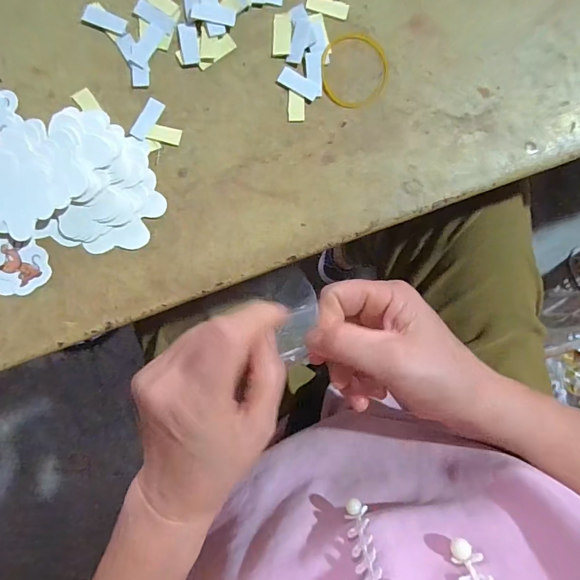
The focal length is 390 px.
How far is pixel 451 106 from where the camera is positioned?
10.42 inches

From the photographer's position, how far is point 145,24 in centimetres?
25.8

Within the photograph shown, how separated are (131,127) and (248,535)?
28.6 centimetres

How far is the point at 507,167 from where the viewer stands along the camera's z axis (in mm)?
261

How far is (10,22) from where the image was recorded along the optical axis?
0.847 ft

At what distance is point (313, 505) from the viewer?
0.890 feet

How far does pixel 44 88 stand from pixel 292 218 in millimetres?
186

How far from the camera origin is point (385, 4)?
261 mm

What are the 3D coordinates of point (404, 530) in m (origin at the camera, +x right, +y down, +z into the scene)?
(0.066, 0.137, 0.224)

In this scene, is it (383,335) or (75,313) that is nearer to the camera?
(383,335)

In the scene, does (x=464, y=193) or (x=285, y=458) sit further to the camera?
(x=285, y=458)

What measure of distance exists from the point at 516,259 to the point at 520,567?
27.4cm

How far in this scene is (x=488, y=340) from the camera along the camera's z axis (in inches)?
15.18

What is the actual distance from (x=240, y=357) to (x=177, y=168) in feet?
0.466

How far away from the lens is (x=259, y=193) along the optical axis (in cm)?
26.1

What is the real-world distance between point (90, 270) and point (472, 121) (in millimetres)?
275

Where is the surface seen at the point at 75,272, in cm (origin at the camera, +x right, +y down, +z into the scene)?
(-14.1, -1.2, 25.7)

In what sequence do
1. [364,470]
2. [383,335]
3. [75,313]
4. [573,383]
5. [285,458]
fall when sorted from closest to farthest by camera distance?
[383,335] → [75,313] → [364,470] → [285,458] → [573,383]

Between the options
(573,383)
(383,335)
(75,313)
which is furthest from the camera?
(573,383)

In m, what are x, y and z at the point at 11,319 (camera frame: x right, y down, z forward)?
(-0.184, 0.019, 0.258)

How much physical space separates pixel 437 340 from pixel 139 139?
0.227 m

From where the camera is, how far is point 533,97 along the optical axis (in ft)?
0.858
